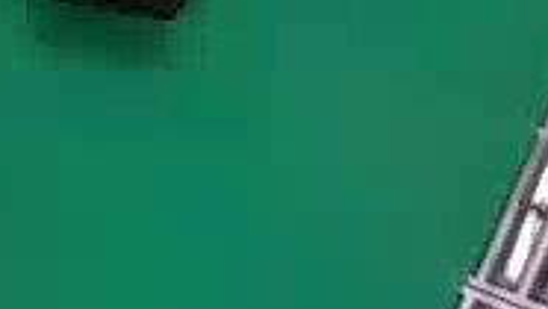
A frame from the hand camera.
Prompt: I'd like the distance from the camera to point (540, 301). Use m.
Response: Roughly 0.508m.

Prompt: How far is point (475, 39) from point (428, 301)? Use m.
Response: 0.224m

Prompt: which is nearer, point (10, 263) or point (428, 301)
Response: Point (10, 263) is nearer the lens.

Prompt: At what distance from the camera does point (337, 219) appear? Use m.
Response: Maybe 0.446m.

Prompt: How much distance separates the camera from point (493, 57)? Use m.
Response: Close to 0.524m.

